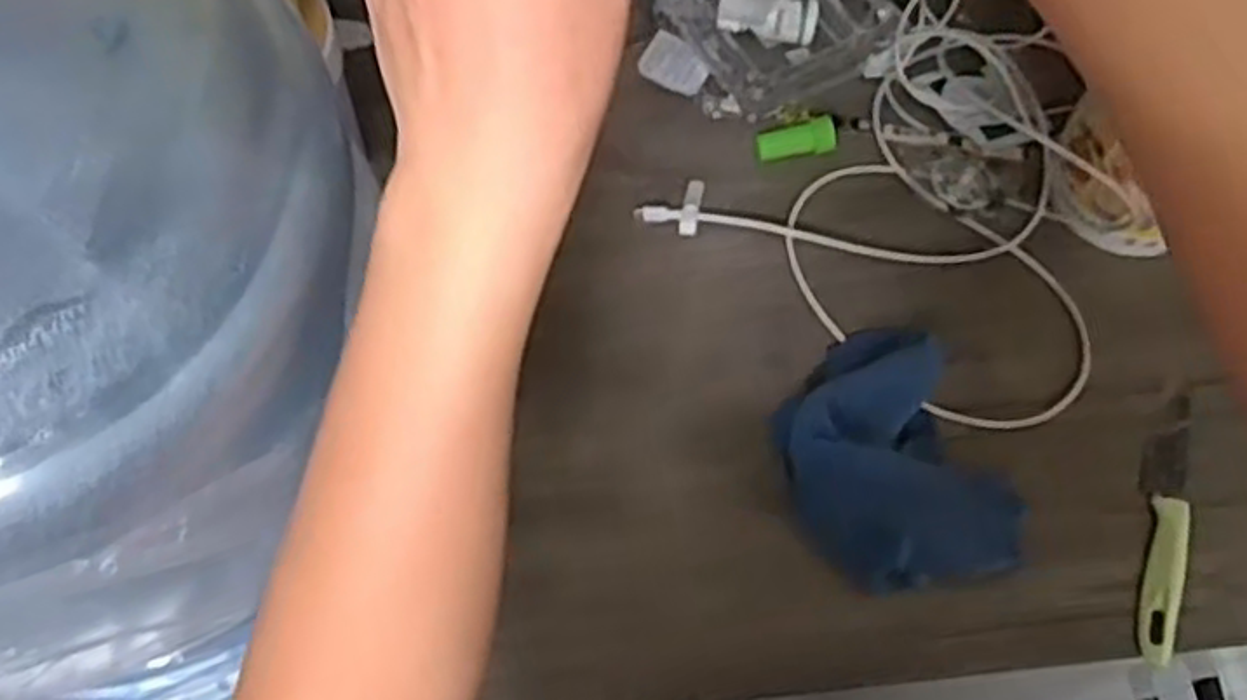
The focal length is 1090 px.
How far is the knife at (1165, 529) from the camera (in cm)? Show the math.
Edges: (1171, 400), (1164, 666)
True span parallel to the image plane ≈ 16.0 cm
Apparent span = √((1171 − 1164)² + (666 − 400)²) = 266 px
Depth = focal length × true span / apparent span = 1090 × 16.0 / 266 = 65.6 cm
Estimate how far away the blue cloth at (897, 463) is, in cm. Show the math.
Edges: (857, 331), (983, 577)
True span parallel to the image plane ≈ 16.6 cm
Apparent span = √((983 − 857)² + (577 − 331)²) = 276 px
Depth = focal length × true span / apparent span = 1090 × 16.6 / 276 = 65.6 cm
